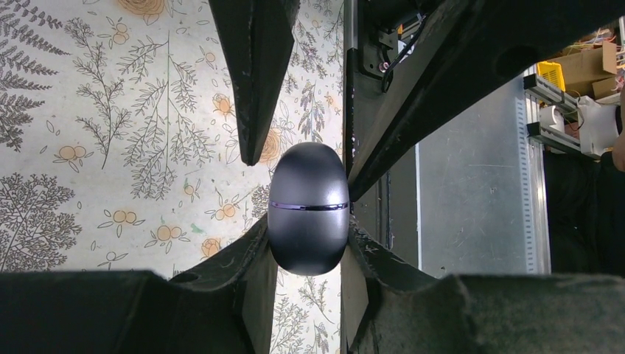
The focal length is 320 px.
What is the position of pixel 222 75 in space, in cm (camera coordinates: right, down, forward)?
(-9.1, -10.5, 31.6)

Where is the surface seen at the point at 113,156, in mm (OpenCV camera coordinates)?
(-164, -19, 256)

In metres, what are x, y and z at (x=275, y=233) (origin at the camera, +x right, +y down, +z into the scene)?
(-0.012, 0.017, 0.100)

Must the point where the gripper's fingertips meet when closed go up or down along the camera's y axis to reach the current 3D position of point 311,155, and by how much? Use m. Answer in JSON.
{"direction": "up", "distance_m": 0.027}

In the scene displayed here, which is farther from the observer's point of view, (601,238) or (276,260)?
(601,238)

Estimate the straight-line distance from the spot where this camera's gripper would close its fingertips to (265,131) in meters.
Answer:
0.049

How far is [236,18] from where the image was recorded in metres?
0.079

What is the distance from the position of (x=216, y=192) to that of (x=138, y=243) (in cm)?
7.8

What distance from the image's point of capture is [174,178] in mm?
282

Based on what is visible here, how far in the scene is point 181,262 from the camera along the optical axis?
0.278m

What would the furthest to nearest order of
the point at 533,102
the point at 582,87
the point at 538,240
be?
the point at 582,87 → the point at 533,102 → the point at 538,240

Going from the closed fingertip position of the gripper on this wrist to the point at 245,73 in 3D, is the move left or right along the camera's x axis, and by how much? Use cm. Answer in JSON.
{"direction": "left", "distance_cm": 1.8}

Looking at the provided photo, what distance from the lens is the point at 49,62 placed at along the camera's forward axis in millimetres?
239

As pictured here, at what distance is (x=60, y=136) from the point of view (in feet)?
0.782

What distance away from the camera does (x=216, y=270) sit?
79 millimetres

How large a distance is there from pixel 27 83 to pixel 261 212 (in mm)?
210

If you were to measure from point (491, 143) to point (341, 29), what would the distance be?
38.1 cm

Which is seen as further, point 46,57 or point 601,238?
point 601,238

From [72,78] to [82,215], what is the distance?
4.25 inches

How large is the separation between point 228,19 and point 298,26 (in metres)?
0.327

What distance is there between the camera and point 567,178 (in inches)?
32.11

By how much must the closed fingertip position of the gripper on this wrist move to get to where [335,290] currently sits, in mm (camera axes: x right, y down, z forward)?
(27, 110, 219)

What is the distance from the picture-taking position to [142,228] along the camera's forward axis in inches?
10.37

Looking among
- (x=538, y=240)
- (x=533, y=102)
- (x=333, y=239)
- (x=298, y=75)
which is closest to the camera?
(x=333, y=239)

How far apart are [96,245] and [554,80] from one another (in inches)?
129.20

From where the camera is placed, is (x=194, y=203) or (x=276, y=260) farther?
(x=194, y=203)

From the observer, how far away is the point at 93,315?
3.1 centimetres
